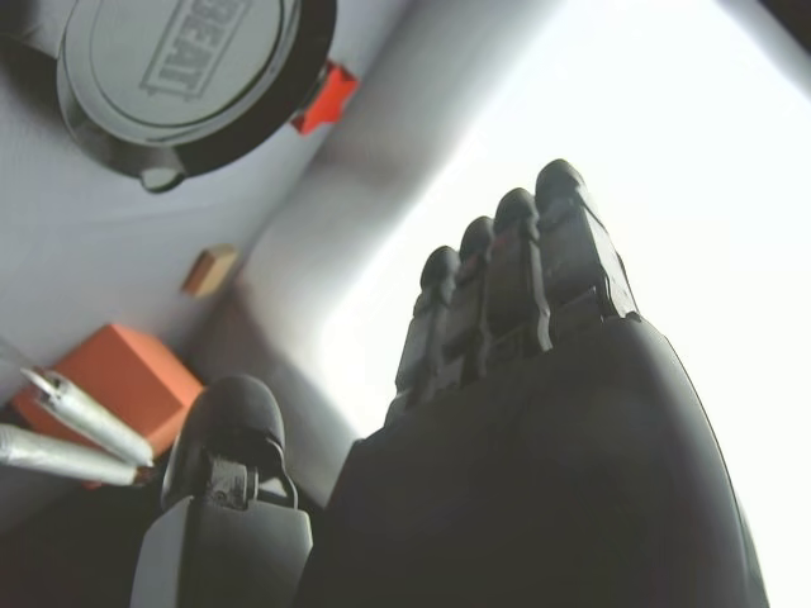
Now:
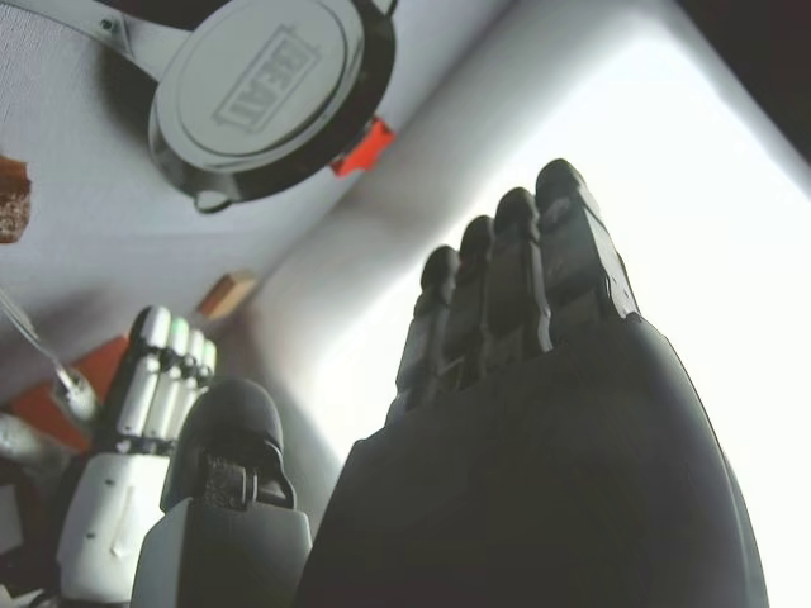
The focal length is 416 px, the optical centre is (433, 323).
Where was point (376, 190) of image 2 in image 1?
[350, 144]
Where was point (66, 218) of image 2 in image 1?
[8, 216]
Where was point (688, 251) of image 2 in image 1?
[691, 183]
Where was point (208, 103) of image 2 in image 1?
[130, 71]
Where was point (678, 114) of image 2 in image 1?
[675, 26]
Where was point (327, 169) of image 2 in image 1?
[288, 127]
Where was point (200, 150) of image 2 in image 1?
[135, 124]
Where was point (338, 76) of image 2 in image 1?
[279, 21]
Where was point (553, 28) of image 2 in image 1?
out of view
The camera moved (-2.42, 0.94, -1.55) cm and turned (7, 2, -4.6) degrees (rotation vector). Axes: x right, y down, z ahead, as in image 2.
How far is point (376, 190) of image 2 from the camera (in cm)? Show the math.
Same point in image 1: (350, 144)
Lens distortion: small
Corrected for the turn = (350, 144) rotated by (-7, -2, 4.6) degrees = (351, 194)
Parallax in x = 351 − 376 = -25 px
Pixels from centre = 351 − 433 = -82 px
Depth = (focal length × move right − pixels from centre × move ahead) ÷ parallax = (416 × (-2.42) − (-82) × (-1.55)) ÷ (-25) = (-1006.72 − 127.1) ÷ (-25) = -1133.82 ÷ (-25) = 45.4 cm
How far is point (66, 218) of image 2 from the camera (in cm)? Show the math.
Same point in image 1: (8, 216)
Lens distortion: too large to triangulate
Depth by eye ≈ 23.0 cm
